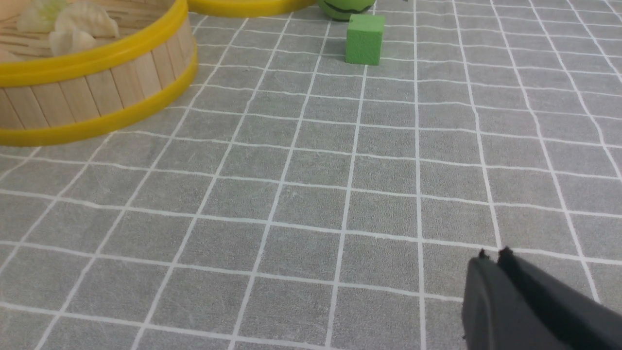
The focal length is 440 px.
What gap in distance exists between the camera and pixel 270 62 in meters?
0.444

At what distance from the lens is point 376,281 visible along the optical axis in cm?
25.4

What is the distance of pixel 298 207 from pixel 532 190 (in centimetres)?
16.5

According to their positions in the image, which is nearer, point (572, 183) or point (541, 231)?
point (541, 231)

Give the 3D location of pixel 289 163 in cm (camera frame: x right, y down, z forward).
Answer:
(-2.3, -1.5, 33.1)

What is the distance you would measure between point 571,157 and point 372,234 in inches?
6.89

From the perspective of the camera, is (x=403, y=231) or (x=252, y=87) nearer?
(x=403, y=231)

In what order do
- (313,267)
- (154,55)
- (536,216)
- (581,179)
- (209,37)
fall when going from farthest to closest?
1. (209,37)
2. (154,55)
3. (581,179)
4. (536,216)
5. (313,267)

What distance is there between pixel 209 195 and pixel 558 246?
0.228 metres

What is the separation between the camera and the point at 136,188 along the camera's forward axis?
311 millimetres

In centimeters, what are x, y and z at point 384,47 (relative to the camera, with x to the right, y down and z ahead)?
(6.8, -14.3, 46.7)

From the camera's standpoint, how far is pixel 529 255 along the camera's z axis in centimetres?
26.8

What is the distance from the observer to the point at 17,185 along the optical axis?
1.022 ft

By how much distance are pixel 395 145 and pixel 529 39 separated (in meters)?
0.249

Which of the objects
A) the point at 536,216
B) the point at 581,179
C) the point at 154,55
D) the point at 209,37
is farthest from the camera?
the point at 209,37

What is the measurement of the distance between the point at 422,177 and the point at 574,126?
150 mm

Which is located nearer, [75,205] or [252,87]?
[75,205]

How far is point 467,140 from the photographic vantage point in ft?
1.153

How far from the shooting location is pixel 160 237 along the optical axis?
0.278m

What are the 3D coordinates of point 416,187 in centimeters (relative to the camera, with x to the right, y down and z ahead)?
(6.8, 0.3, 31.2)

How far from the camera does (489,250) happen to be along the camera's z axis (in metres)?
0.271

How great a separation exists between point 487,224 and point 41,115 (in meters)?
0.329

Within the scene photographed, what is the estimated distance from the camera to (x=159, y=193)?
1.010 feet
